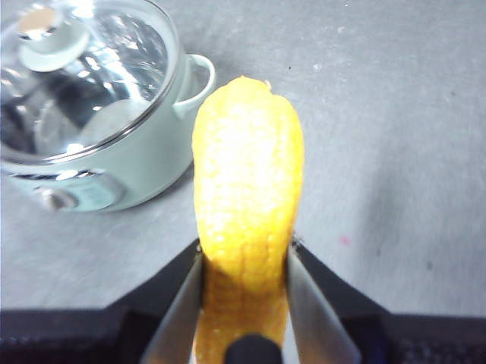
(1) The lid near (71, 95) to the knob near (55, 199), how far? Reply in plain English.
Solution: The real-world distance between the lid near (71, 95) and the knob near (55, 199) is approximately 7.0 inches.
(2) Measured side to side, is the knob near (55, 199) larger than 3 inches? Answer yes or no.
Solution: No
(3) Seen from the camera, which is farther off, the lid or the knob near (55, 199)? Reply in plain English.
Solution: As for the lid and the knob near (55, 199), the farther away is the lid.
